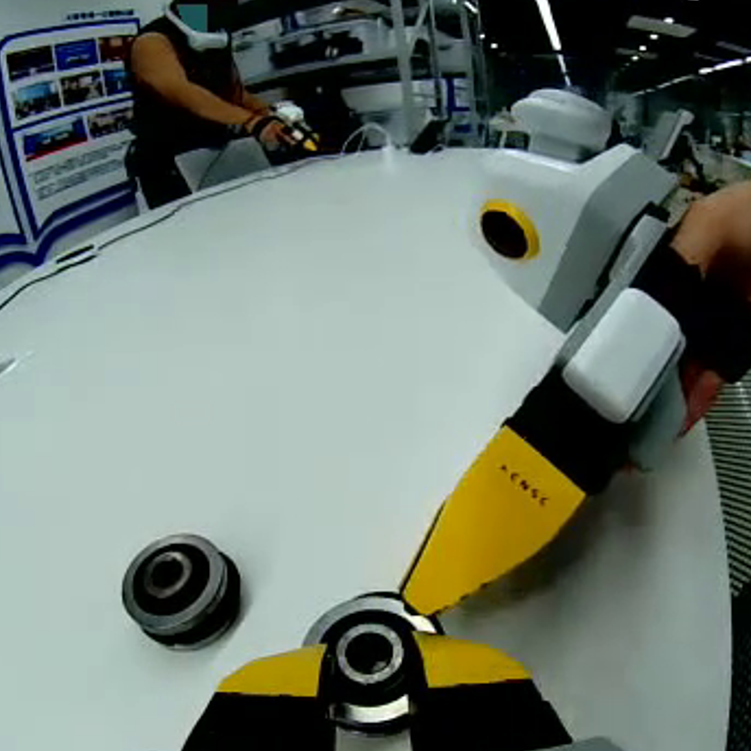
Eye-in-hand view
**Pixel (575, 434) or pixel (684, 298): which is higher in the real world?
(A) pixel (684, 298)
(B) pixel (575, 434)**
A

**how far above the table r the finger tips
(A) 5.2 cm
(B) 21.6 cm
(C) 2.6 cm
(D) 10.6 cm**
C

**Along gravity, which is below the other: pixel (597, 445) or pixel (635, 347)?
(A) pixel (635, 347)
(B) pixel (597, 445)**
B

